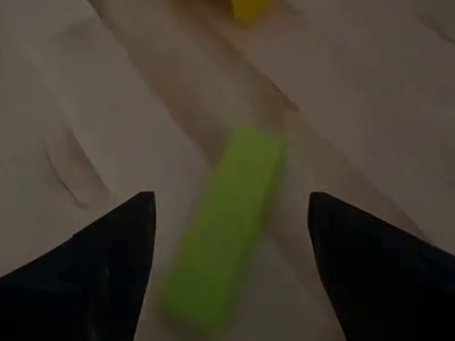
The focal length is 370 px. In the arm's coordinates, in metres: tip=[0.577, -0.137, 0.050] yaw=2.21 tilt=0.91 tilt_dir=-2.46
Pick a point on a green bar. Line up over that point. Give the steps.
Green bar: pixel (228, 222)
Spot straight below the gripper: (236, 236)
Offset right in the picture: about -0.002 m
Offset up in the picture: about 0.005 m
Picture right, in the arm's axes = (cos(yaw), sin(yaw)) = (cos(2.21), sin(2.21)) = (-0.597, 0.803)
Picture up, in the arm's axes = (-sin(yaw), cos(yaw)) = (-0.803, -0.597)
Move = offset right * picture right + offset up * picture up = -0.002 * (-0.597, 0.803) + 0.005 * (-0.803, -0.597) = (-0.003, -0.005) m
New position = tip + move = (0.577, -0.137) + (-0.003, -0.005) = (0.574, -0.142) m
Length of the move = sqrt((-0.003)^2 + (-0.005)^2) = 0.006 m
Lined up already (within 0.02 m)? 0.006 < 0.02, so yes
